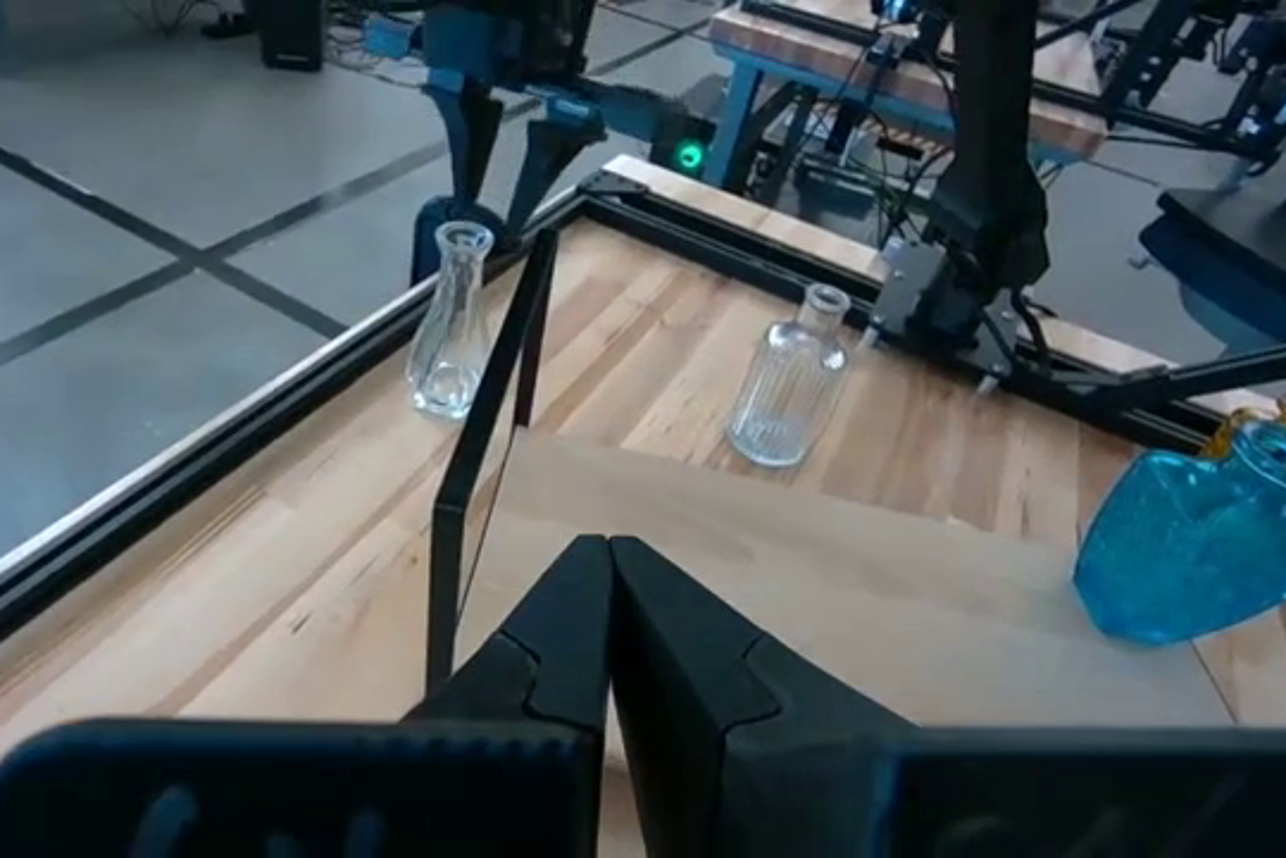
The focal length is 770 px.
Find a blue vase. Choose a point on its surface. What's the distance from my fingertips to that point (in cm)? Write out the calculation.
Where the fingertips would meet: pixel (617, 570), depth ≈ 11.0 cm
Blue vase: pixel (1189, 563), depth ≈ 38.2 cm
Ahead = object depth − fingertip depth = 38.2 − 11.0 = 27.2 cm
Right of the fingertips ≈ 31.2 cm
Down from the fingertips ≈ 4.5 cm
Distance = √(ahead² + right² + down²) = √(27.2² + 31.2² + 4.5²) = 41.6 cm
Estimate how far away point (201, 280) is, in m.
2.099
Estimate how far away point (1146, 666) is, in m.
0.416
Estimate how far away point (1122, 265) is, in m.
2.752
